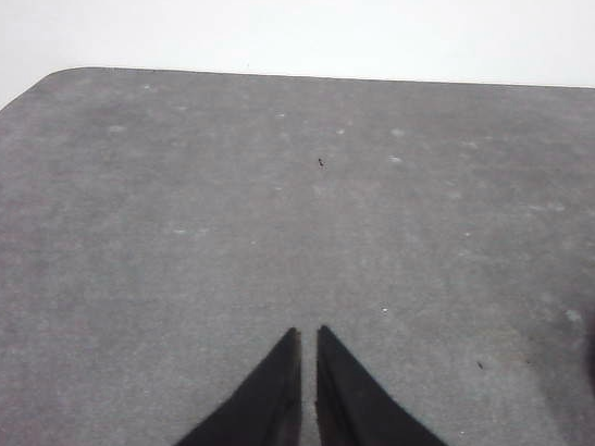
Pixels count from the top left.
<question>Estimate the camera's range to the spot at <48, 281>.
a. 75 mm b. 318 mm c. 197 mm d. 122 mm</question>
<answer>b.</answer>
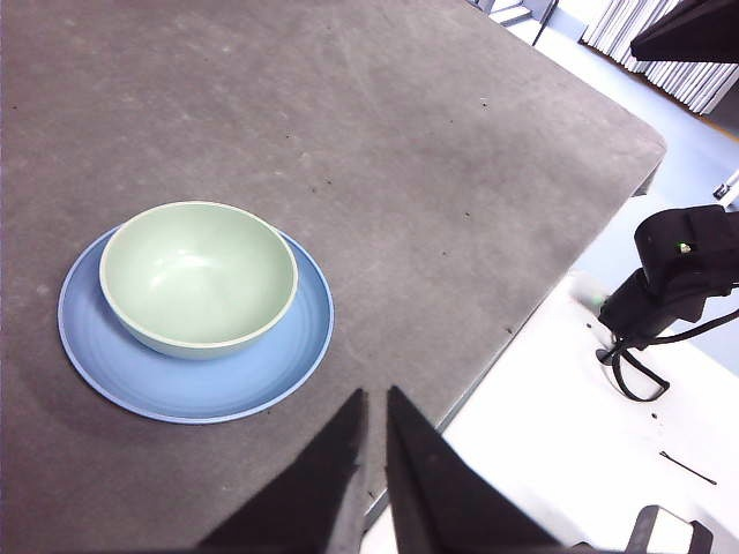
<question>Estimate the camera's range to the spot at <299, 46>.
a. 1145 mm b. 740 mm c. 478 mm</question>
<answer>b.</answer>
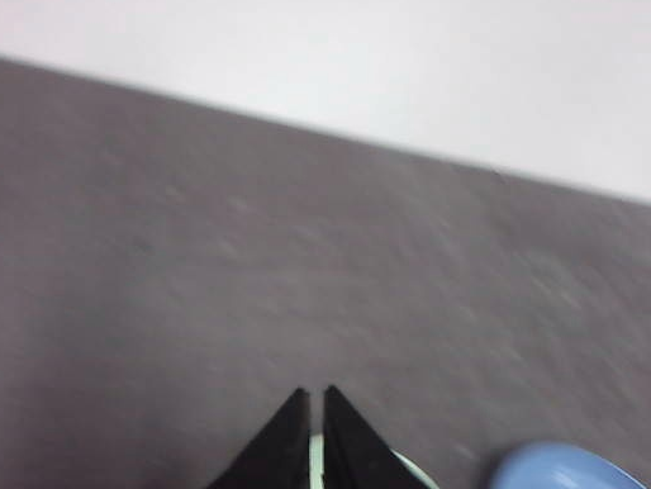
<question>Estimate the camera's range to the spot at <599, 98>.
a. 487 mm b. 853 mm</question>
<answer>b.</answer>
